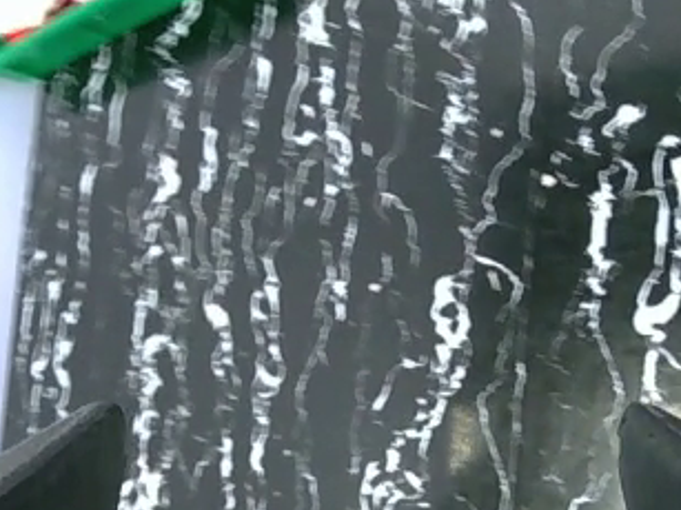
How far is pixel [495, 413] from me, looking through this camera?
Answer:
19.3 in.
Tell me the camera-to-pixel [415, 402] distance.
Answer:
20.8 in.
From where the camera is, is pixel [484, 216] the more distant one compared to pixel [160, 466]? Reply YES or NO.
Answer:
NO.
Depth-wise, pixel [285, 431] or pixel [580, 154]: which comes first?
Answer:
Pixel [580, 154].
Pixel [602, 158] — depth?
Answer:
18.5 in.
